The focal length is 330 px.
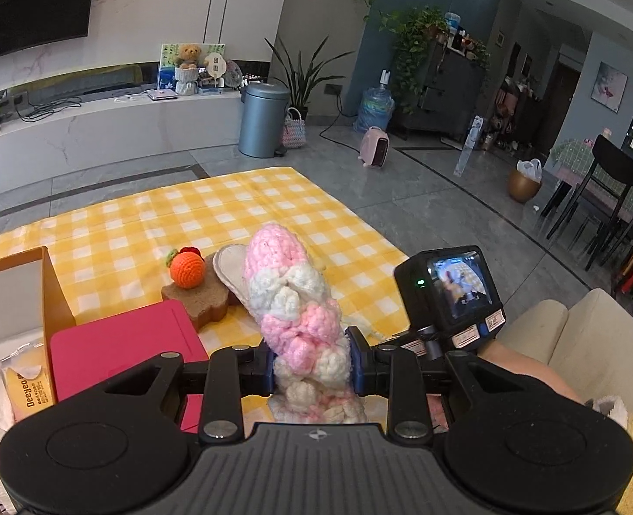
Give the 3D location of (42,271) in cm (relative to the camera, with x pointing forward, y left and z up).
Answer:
(21.4, 24.2, -1.3)

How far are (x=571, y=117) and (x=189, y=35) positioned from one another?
12.942ft

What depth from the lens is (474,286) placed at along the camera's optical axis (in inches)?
8.51

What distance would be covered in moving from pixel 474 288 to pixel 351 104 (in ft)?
8.266

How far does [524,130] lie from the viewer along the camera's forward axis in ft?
13.481

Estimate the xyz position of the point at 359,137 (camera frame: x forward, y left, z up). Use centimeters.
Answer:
(234.7, -32.0, 90.6)

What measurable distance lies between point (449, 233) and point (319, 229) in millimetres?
1142

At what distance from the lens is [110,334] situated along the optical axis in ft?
0.630

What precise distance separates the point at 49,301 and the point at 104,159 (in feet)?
4.766

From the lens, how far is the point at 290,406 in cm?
10.6

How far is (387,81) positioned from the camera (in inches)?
89.32

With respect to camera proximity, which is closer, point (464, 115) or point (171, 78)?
point (171, 78)

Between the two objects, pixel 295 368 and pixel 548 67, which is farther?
pixel 548 67

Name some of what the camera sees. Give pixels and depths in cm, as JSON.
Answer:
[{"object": "red lid", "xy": [124, 349], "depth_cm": 18.7}, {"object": "open cardboard box", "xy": [49, 293], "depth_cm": 22.1}, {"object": "pink-and-white crocheted toy", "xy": [294, 301], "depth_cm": 10.9}]

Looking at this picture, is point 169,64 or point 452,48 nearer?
point 169,64

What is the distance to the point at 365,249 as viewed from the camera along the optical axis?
1.753 feet

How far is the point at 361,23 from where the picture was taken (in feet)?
6.344

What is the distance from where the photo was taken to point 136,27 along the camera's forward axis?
1153 mm
